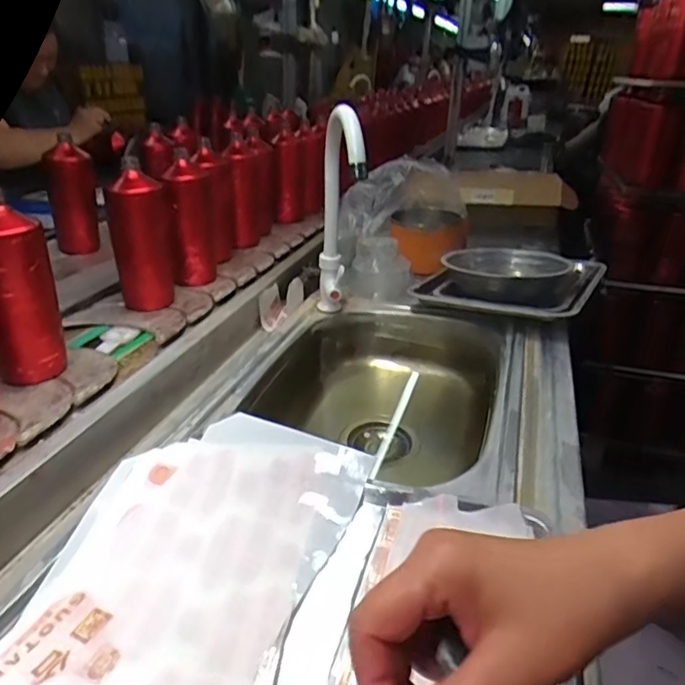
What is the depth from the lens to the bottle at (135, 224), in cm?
83.4
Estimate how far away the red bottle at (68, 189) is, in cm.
105.1
